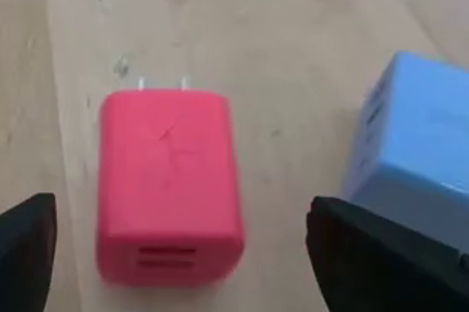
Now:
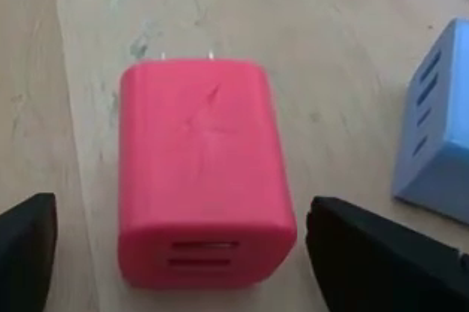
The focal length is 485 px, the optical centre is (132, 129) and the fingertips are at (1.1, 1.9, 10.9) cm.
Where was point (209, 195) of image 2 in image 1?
[173, 210]
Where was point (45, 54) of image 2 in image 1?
[37, 71]
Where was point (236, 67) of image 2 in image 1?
[203, 98]
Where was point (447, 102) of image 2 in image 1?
[384, 128]
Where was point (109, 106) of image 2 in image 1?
[93, 123]
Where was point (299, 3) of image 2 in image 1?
[269, 25]
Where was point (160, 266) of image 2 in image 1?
[132, 267]
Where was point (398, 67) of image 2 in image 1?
[354, 86]
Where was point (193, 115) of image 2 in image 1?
[163, 139]
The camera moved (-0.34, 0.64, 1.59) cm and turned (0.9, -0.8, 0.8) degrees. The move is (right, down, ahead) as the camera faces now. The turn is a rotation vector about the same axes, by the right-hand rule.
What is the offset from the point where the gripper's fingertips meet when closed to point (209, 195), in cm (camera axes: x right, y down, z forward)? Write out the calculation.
Same point in image 1: (173, 210)
Lens distortion: small
Without the rotation = (173, 210) rotated by (-0.9, 0.8, -0.8) degrees = (181, 217)
Shift in x = 181 - 209 = -28 px
Pixels from centre = 181 - 132 = 49 px
Depth = (focal length * move right - pixels from centre * move ahead) / shift = (485 * (-0.34) - 49 * 1.59) / (-28) = (-164.9 - 77.91) / (-28) = -242.81 / (-28) = 8.7 cm
Right of the camera = (x - centre x) * depth / focal length = (209 - 132) * 8.7 / 485 = 1.4 cm
Down from the camera = (y - centre y) * depth / focal length = (195 - 129) * 8.7 / 485 = 1.2 cm
From the fingertips = (right, down, depth) - fingertips = (1.4, 1.2, 8.7) - (1.1, 1.9, 10.9) = (0.3, -0.7, -2.2) cm
Between the fingers? maybe
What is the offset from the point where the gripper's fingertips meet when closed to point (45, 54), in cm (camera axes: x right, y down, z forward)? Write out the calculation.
Same point in image 1: (37, 71)
Lens distortion: small
Without the rotation = (37, 71) rotated by (-0.9, 0.8, -0.8) degrees = (43, 80)
Shift in y = 80 - 54 = 26 px
Pixels from centre = 80 - 129 = -49 px
Depth = (focal length * move down - pixels from centre * move ahead) / shift = (485 * 0.64 - (-49) * 1.59) / 26 = (310.4 - (-77.91)) / 26 = 388.31 / 26 = 14.9 cm
Right of the camera = (x - centre x) * depth / focal length = (45 - 132) * 14.9 / 485 = -2.7 cm
Down from the camera = (y - centre y) * depth / focal length = (54 - 129) * 14.9 / 485 = -2.3 cm
From the fingertips = (right, down, depth) - fingertips = (-2.7, -2.3, 14.9) - (1.1, 1.9, 10.9) = (-3.8, -4.2, 4.0) cm
Between the fingers? no
